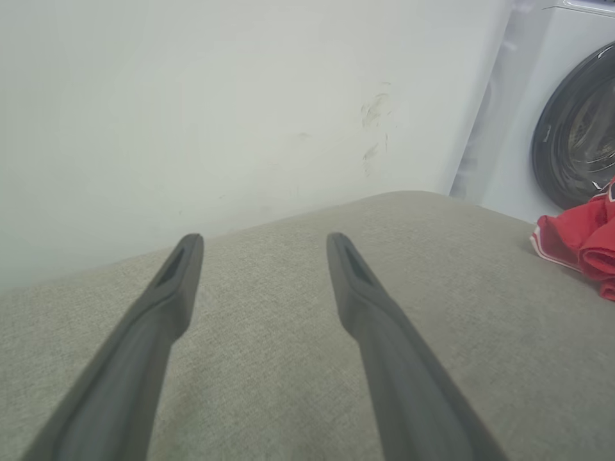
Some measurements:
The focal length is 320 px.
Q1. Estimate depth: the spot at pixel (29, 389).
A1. 0.143 m

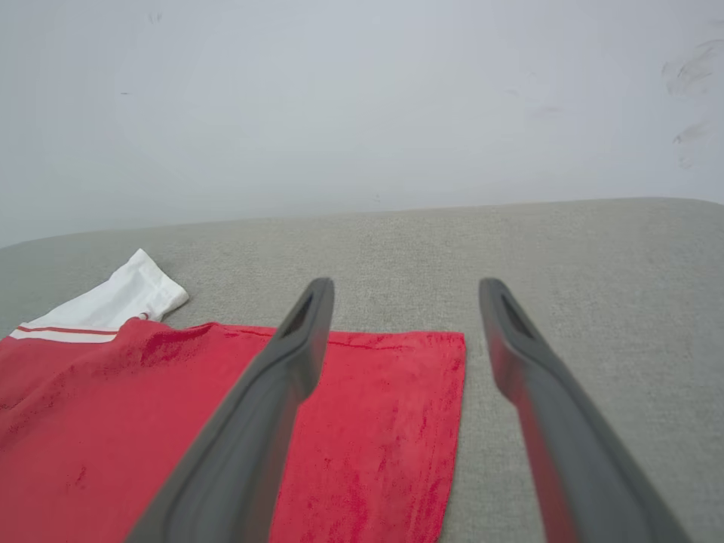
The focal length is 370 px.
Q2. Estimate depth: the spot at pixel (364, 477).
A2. 0.206 m

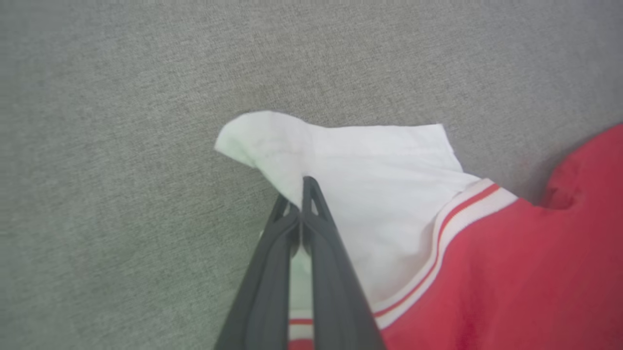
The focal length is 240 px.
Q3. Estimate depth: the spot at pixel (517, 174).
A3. 0.169 m

